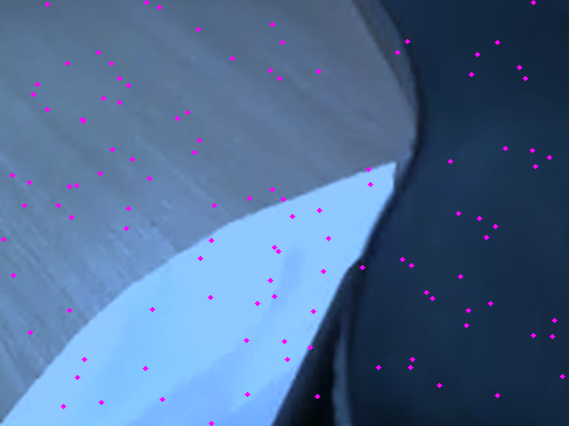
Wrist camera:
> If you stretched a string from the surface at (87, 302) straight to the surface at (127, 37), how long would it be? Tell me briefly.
They're about 223 millimetres apart.
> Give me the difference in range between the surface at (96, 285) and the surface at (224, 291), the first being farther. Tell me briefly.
It's 106 millimetres deeper.
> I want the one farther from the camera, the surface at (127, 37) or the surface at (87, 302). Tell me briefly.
The surface at (127, 37), by depth.
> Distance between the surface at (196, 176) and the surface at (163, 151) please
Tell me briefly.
I'd say 32 millimetres.
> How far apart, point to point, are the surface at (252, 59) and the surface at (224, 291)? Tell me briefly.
The distance is about 254 millimetres.
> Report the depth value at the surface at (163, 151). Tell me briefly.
Maybe 546 millimetres.
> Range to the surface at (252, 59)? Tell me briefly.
594 millimetres, roughly.
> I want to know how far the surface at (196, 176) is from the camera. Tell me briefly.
The surface at (196, 176) sits about 526 millimetres away.
